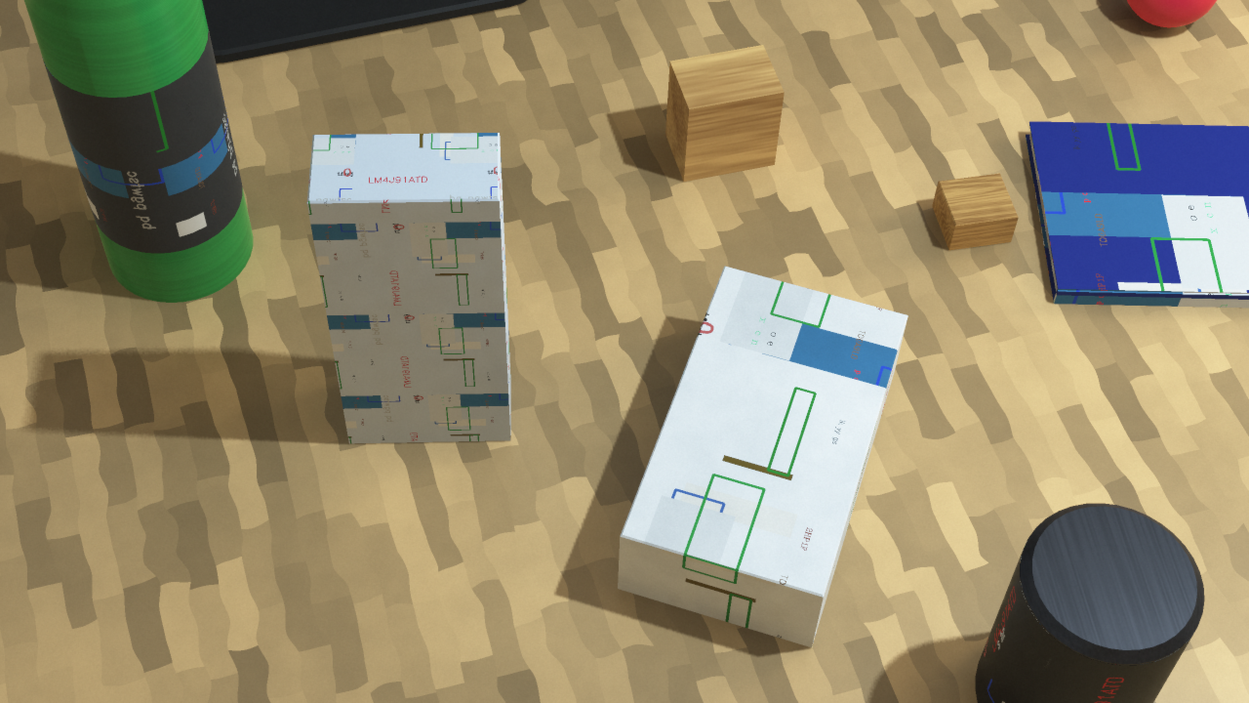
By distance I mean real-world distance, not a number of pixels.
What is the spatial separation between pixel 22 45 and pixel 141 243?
219mm

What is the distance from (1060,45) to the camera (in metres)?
1.070

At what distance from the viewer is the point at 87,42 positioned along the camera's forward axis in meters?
0.793

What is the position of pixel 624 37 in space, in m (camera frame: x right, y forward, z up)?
(0.000, 1.065, 0.184)

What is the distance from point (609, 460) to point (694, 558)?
10.2cm

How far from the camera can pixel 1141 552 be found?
0.738 meters

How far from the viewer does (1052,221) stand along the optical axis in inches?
38.30

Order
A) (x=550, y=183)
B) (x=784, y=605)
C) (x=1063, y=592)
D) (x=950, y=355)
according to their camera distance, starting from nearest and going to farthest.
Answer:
(x=1063, y=592) → (x=784, y=605) → (x=950, y=355) → (x=550, y=183)

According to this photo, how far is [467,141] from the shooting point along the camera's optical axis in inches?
30.28

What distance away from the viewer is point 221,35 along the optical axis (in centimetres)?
104.3

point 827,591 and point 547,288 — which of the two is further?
point 547,288

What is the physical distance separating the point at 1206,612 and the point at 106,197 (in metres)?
0.559

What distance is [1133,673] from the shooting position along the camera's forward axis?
0.719 m

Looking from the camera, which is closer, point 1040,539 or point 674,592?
point 1040,539

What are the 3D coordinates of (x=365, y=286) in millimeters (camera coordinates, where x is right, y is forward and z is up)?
(-113, 792, 28)

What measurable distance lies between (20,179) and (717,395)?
1.351ft

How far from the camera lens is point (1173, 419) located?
2.991 ft
